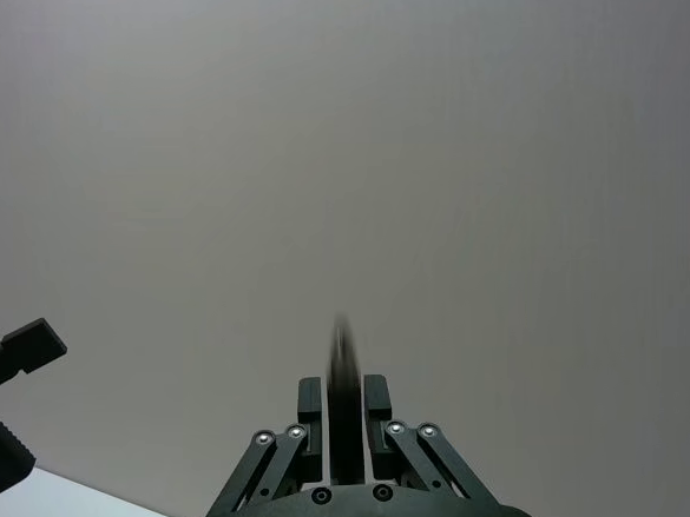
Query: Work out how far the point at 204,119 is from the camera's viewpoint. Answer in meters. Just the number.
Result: 0.431
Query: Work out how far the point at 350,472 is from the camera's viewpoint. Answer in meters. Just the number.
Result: 0.143
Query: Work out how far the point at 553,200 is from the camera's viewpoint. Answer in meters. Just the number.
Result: 0.303
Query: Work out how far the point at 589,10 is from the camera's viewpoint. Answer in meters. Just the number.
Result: 0.285
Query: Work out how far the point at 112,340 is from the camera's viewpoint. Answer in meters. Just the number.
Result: 0.514
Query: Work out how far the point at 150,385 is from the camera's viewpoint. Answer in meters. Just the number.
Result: 0.491
